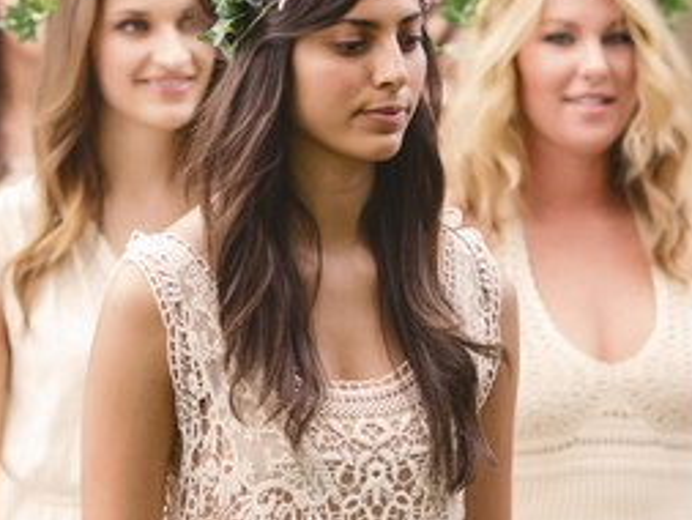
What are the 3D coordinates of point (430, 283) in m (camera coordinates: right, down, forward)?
(0.12, 0.03, 6.22)

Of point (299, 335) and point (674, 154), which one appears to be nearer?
point (299, 335)

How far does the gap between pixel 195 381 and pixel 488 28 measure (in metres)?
2.92

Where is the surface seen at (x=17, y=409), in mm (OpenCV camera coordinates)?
(-555, 252, 7522)

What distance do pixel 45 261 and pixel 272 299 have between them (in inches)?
60.7

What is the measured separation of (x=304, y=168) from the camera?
6157 mm

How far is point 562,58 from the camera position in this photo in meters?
8.47

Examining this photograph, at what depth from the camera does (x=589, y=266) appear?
27.4 ft

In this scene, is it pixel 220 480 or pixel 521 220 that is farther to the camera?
pixel 521 220

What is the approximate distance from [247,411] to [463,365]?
372 mm

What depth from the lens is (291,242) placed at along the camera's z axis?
6.10m

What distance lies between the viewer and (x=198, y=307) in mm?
5940

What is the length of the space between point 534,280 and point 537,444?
38 centimetres

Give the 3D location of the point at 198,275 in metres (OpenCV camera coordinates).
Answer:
(-0.20, 0.02, 5.98)

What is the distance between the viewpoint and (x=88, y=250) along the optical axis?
755cm

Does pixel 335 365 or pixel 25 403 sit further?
pixel 25 403

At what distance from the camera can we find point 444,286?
20.6 feet

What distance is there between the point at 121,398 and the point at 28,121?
325 centimetres

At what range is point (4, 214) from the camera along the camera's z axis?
7.62 metres

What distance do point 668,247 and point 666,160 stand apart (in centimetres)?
24

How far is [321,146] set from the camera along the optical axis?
6.15m
